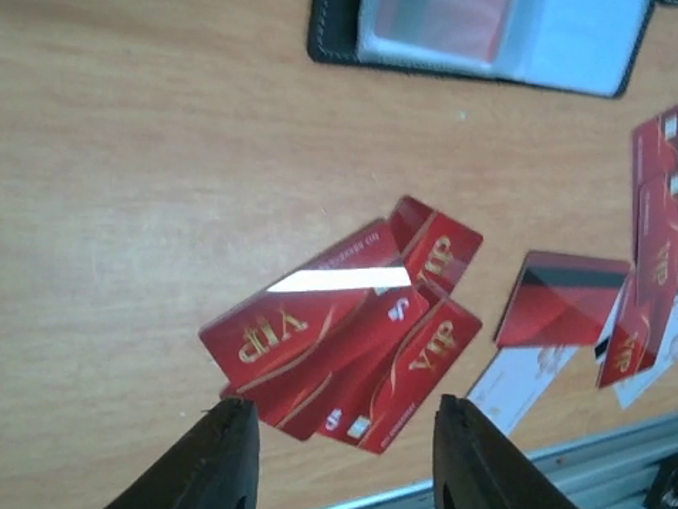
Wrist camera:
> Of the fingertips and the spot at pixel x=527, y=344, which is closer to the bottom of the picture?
the fingertips
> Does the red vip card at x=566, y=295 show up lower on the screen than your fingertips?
no
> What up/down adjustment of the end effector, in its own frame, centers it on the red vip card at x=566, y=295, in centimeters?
down by 8.9 cm
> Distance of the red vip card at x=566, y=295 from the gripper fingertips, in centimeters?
23.6 cm
